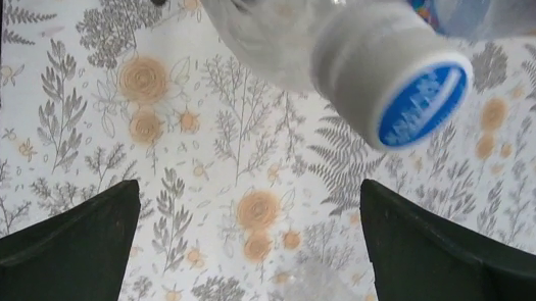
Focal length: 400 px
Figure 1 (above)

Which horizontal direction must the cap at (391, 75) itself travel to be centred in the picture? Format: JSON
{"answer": "left"}
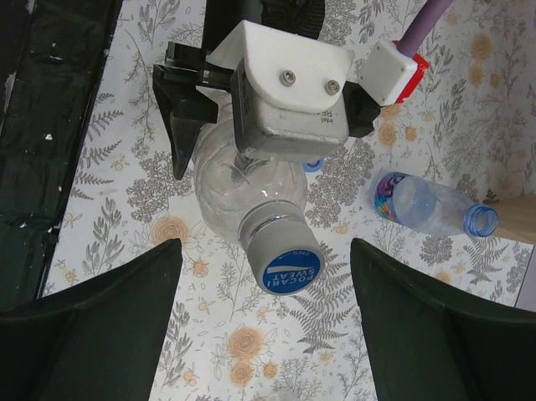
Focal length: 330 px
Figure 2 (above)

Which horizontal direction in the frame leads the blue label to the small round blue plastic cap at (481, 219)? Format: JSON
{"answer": "right"}
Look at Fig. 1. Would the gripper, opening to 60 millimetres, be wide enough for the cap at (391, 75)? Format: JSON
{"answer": true}
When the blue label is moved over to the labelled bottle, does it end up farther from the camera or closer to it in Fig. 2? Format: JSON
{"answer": "farther"}
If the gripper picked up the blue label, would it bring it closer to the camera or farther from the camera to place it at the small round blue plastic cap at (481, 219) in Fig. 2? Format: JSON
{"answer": "farther"}
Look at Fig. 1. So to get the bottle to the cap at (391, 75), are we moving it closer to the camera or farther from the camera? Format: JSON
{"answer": "closer"}
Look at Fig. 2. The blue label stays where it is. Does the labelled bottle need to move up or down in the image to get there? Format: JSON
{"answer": "down"}
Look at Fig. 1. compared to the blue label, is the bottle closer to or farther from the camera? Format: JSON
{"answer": "farther"}
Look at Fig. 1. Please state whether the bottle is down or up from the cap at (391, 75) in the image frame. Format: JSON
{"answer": "up"}
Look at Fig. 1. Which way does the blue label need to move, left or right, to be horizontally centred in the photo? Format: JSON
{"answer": "left"}
